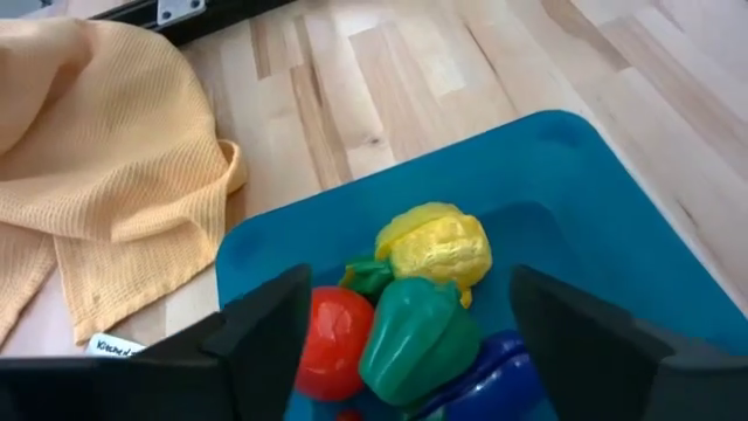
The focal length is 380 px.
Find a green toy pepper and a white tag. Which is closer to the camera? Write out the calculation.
Green toy pepper: pixel (424, 337), depth ~ 15.5 cm
White tag: pixel (108, 345), depth ~ 24.8 cm
Compare the depths: 15.5 < 24.8
Closer to the camera: green toy pepper
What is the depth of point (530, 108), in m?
0.274
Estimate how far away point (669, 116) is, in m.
0.251
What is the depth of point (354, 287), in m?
0.193
